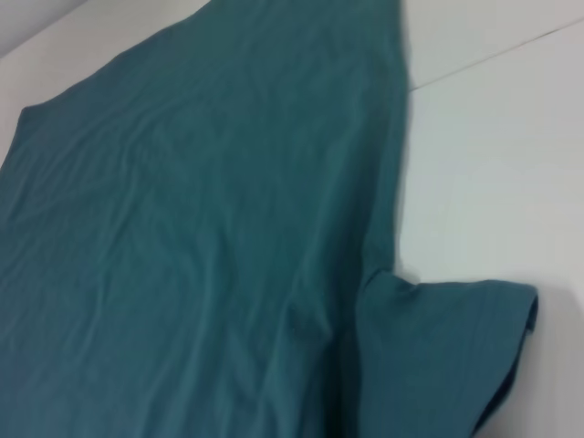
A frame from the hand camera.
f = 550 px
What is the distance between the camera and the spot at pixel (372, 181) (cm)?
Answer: 33.4
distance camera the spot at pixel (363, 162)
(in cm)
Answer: 34.8
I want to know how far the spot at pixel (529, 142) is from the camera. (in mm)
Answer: 292
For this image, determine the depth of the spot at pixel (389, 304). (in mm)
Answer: 277
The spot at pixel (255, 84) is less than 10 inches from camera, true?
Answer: No
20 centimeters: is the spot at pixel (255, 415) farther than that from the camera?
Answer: Yes
